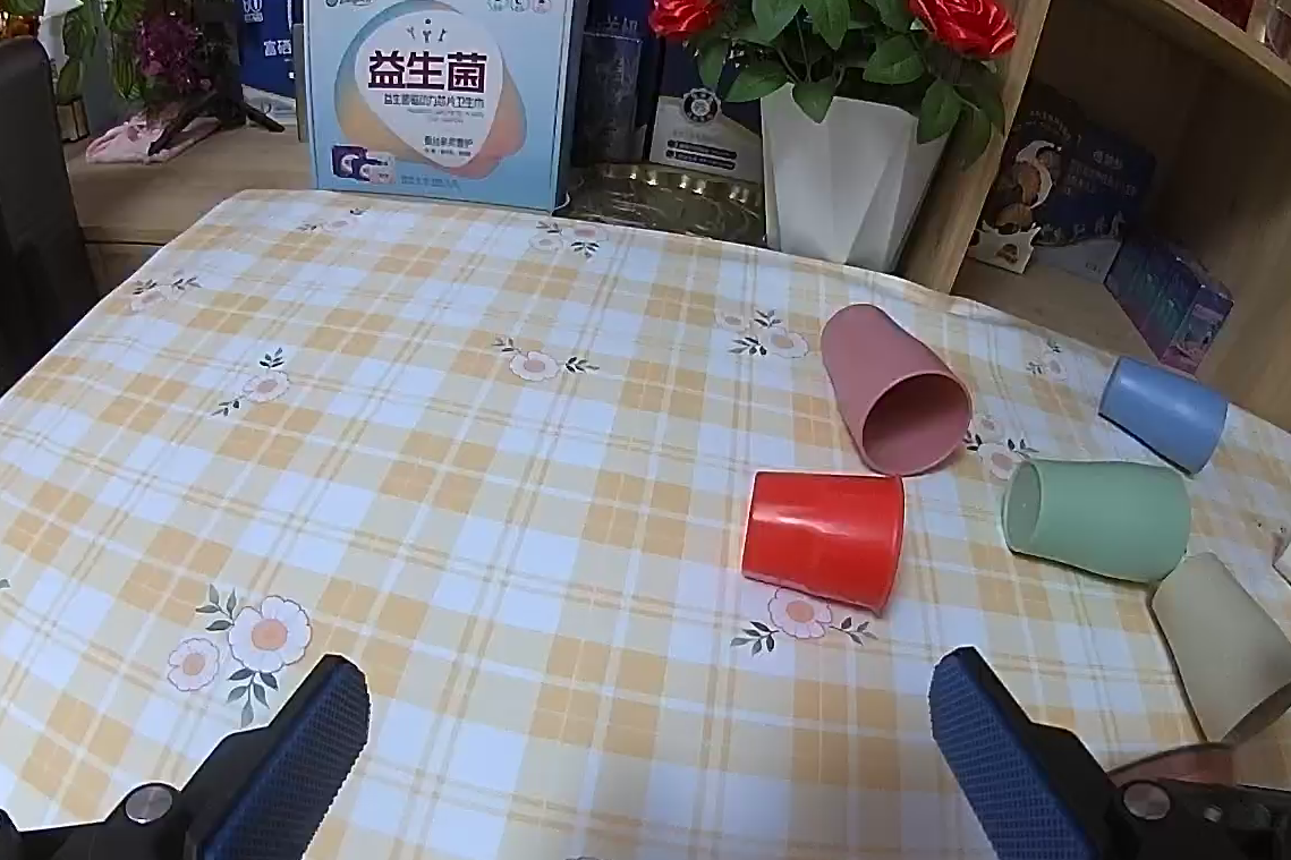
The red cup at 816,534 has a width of 0.07m.
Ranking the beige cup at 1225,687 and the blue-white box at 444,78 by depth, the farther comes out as the blue-white box.
